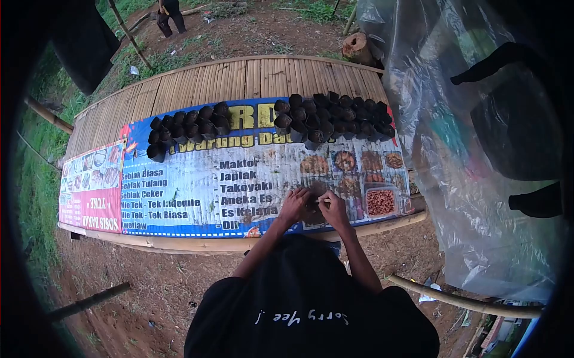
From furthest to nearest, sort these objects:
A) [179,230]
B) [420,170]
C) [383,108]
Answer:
[420,170] > [383,108] > [179,230]

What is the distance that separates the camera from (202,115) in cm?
61.2

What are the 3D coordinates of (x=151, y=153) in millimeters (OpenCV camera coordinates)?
(-609, -114, 599)

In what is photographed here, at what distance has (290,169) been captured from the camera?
69.0 centimetres

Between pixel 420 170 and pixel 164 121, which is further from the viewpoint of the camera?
pixel 420 170

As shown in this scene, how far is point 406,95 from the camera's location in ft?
2.670

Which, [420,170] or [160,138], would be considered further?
[420,170]

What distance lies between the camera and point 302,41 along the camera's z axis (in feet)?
7.041

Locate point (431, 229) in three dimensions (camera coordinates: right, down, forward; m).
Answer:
(1.572, 0.559, 1.610)

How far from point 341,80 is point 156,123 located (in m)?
0.894

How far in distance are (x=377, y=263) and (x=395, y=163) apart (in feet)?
3.823

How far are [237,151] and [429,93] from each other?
1057 millimetres

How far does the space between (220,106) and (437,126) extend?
3.754ft

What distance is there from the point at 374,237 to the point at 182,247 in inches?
59.18

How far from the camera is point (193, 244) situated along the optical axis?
23.42 inches

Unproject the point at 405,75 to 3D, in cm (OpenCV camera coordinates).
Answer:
(61.1, -57.4, 74.5)

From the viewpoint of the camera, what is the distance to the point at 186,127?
0.602 m

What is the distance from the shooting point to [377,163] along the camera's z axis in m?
0.756

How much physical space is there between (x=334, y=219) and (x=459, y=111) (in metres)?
1.136

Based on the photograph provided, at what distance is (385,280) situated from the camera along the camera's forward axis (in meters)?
1.413

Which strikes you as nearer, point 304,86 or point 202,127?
point 202,127

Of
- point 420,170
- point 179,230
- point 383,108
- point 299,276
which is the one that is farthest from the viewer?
point 420,170

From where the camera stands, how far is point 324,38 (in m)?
2.216
